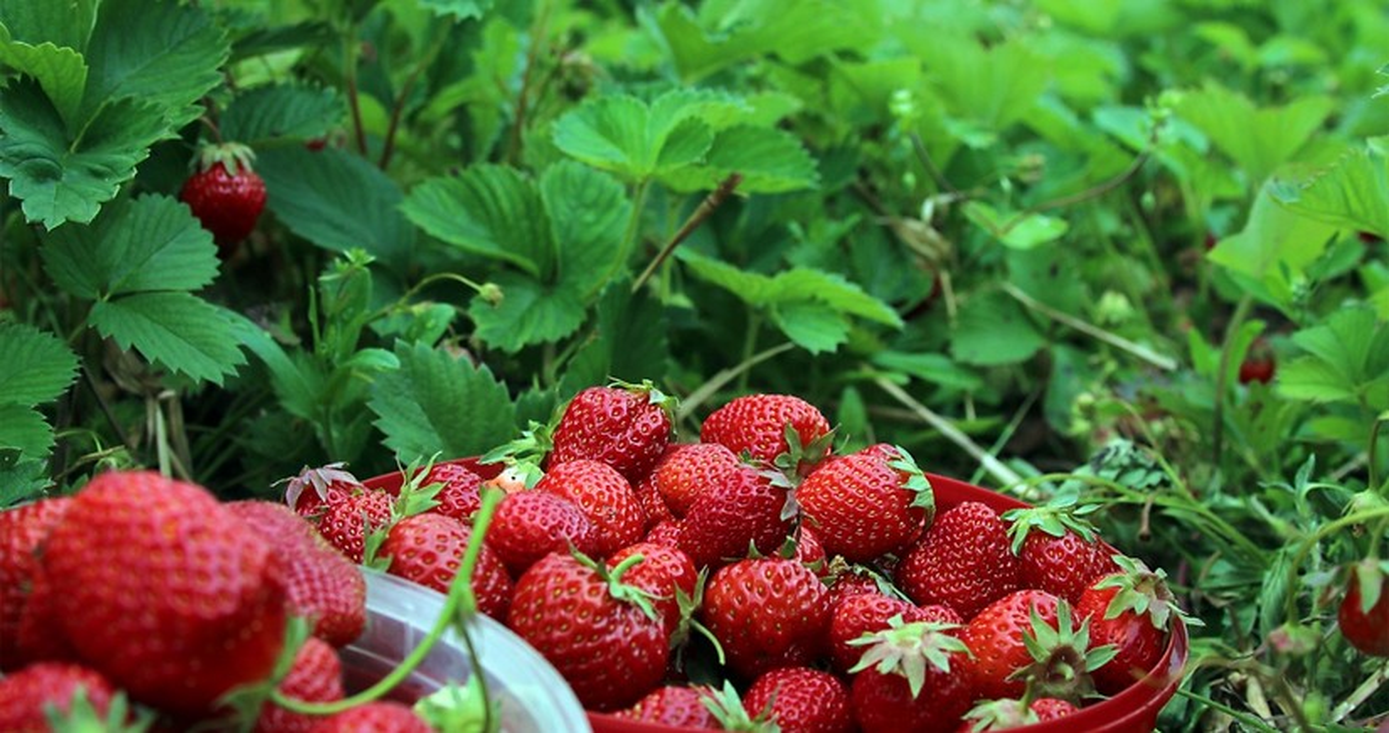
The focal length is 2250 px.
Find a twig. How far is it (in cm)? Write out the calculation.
Pixel: (1091, 329)
Endpoints: (1002, 287), (1176, 368)
Apparent span = sqrt((1176 - 1002)**2 + (368 - 287)**2) = 192 px
Actual span ~ 6.5 cm
Depth = focal length * actual span / apparent span = 2250 * 6.5 / 192 = 76.2 cm
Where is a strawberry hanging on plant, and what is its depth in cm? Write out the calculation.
Pixel: (226, 194)
Endpoints: (221, 144), (231, 255)
Apparent span = sqrt((231 - 221)**2 + (255 - 144)**2) = 111 px
Actual span ~ 3.0 cm
Depth = focal length * actual span / apparent span = 2250 * 3.0 / 111 = 60.8 cm
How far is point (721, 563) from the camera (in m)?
0.505
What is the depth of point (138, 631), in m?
0.406
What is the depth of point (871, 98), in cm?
79.3
